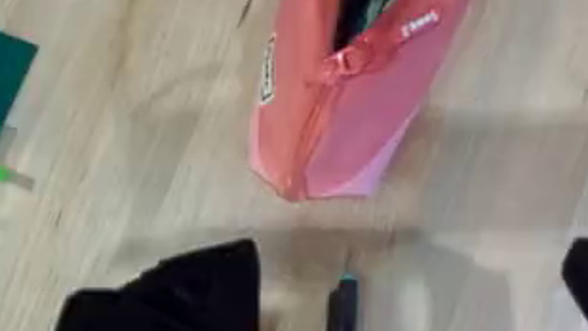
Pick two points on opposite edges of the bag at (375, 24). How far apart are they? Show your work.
Actual size: about 8.6 cm
Edges: (283, 0), (450, 44)
Size in pixels = sqrt((450 - 283)^2 + (44 - 0)^2) = 173 px
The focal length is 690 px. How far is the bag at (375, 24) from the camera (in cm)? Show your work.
Depth = focal length * actual size / size in pixels = 690 * 8.6 / 173 = 34.3 cm
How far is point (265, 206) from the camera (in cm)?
41.4
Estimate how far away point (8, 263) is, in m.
0.416
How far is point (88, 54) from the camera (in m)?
0.432
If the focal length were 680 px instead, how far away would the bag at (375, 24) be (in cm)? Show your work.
Depth = focal length * actual size / size in pixels = 680 * 8.6 / 173 = 33.8 cm
